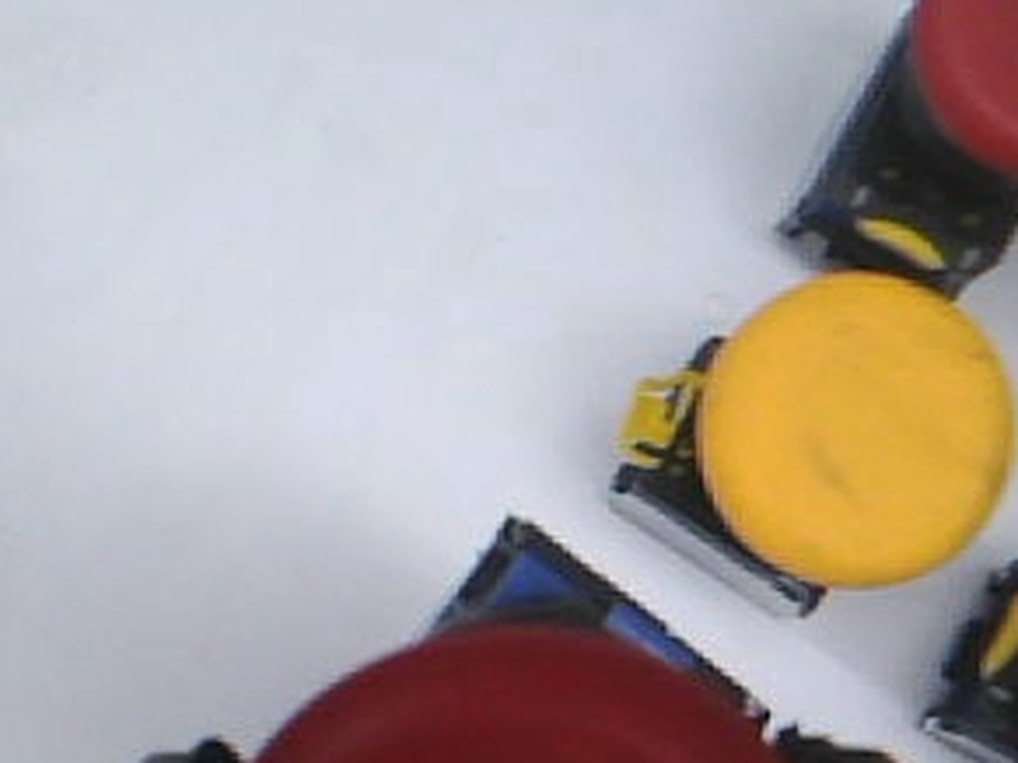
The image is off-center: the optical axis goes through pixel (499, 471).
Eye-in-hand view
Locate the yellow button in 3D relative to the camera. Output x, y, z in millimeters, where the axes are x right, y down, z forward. (42, -6, 203)
